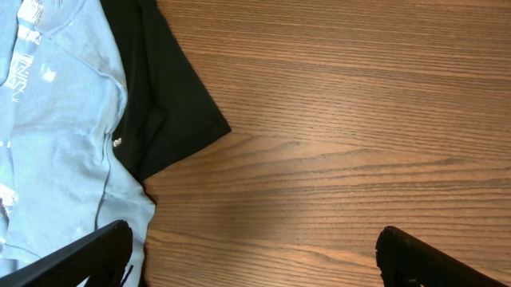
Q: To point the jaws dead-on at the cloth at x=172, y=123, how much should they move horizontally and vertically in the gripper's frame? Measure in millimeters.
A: Move 96 mm left and 38 mm down.
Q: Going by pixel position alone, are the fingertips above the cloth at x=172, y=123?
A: No.
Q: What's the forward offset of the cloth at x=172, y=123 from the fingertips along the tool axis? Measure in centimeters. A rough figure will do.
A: Looks like 21 cm.
